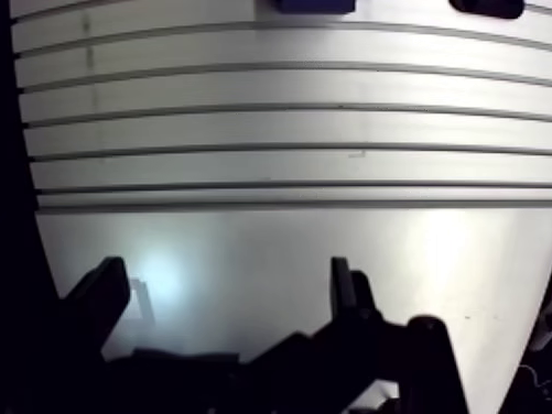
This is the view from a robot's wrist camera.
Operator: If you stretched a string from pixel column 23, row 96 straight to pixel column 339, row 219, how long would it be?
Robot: Approximately 47.2 centimetres
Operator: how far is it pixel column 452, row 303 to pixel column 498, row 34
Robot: Approximately 39.9 centimetres
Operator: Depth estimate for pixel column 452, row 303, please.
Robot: Approximately 59.8 centimetres
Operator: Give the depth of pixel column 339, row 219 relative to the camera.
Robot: Approximately 55.0 centimetres
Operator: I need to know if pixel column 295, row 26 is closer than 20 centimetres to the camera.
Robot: No
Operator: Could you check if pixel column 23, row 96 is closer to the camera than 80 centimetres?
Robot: Yes
